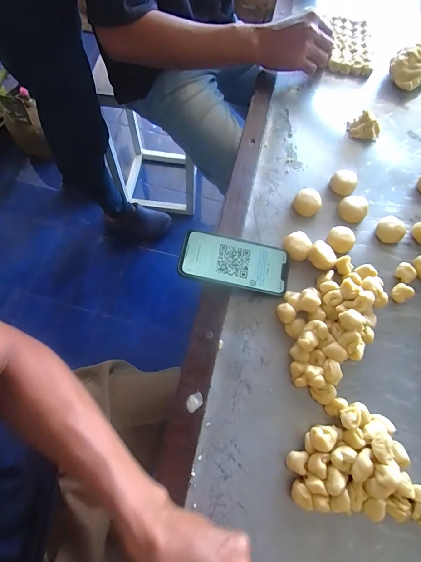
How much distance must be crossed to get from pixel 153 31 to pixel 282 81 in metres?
0.24

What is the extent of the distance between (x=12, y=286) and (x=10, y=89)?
73.9 centimetres

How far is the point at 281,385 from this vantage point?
0.38 meters

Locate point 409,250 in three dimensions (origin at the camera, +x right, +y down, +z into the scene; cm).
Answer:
(29.2, -4.5, 45.5)

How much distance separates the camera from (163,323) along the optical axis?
3.538ft

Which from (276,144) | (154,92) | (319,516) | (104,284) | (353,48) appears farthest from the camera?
(104,284)

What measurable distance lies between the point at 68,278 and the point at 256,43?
964 millimetres

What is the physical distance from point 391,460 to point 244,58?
2.094 ft

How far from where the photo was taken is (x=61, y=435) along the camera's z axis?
28.4cm

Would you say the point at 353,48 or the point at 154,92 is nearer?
the point at 353,48

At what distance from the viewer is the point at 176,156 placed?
1.34 meters

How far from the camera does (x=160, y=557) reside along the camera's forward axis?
24.3cm

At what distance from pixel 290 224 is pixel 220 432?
0.990 ft

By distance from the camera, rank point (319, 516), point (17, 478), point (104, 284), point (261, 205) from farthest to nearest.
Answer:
1. point (104, 284)
2. point (261, 205)
3. point (17, 478)
4. point (319, 516)

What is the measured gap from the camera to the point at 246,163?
0.50m

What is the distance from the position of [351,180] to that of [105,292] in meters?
0.93

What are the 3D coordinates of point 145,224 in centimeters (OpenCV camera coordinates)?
(-24.6, -21.5, 117.7)

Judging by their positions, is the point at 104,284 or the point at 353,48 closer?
the point at 353,48

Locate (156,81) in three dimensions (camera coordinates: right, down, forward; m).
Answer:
(-0.119, -0.439, 0.685)

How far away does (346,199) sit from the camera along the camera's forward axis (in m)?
0.47

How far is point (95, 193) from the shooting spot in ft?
3.30

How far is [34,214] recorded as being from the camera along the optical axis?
4.032ft

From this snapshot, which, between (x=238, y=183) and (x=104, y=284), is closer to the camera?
(x=238, y=183)
